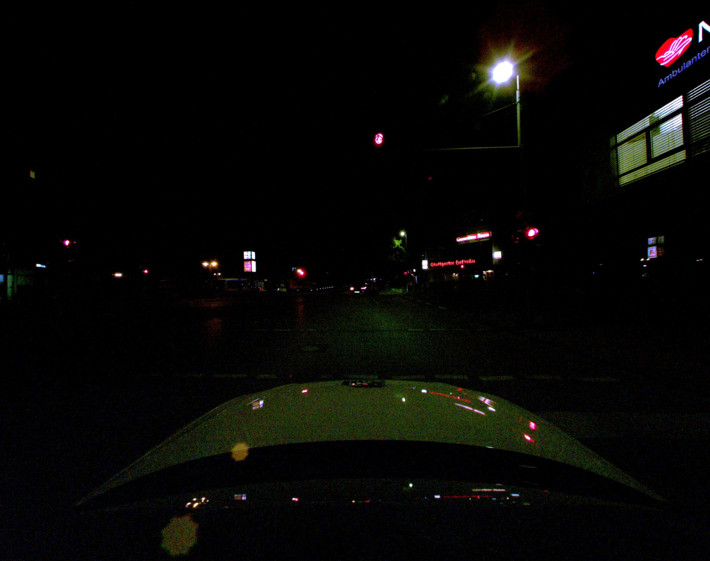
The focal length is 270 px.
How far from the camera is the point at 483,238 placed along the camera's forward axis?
3397cm

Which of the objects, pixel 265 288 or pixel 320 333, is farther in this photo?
pixel 265 288

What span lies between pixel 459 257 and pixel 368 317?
1139 inches

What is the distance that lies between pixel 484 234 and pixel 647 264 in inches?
810

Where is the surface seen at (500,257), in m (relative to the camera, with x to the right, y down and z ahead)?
(17.03, -2.62, 32.28)

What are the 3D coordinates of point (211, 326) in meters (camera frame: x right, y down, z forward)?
(-5.43, 1.72, 9.70)

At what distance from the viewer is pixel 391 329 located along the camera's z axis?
8.26 m

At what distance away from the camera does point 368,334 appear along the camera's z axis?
7611 millimetres

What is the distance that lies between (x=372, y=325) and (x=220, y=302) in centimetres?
1885

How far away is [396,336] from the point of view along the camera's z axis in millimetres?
7204

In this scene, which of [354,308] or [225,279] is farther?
[225,279]

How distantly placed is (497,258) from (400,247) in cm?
1270

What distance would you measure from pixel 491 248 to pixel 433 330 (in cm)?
2913

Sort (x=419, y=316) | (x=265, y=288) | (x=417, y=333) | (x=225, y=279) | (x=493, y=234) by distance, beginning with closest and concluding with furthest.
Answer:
1. (x=417, y=333)
2. (x=419, y=316)
3. (x=493, y=234)
4. (x=225, y=279)
5. (x=265, y=288)

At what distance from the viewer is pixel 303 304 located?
18.5 metres

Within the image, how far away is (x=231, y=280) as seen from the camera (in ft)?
167

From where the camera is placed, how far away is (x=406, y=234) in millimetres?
39343

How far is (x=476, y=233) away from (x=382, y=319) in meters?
29.0

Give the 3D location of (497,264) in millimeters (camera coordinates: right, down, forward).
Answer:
(17775, -1798, 34241)

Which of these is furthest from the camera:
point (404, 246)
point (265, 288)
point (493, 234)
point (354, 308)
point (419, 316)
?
point (265, 288)

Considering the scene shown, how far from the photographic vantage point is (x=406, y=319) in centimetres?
1051

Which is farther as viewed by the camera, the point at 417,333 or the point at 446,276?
the point at 446,276

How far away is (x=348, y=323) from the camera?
9.68m
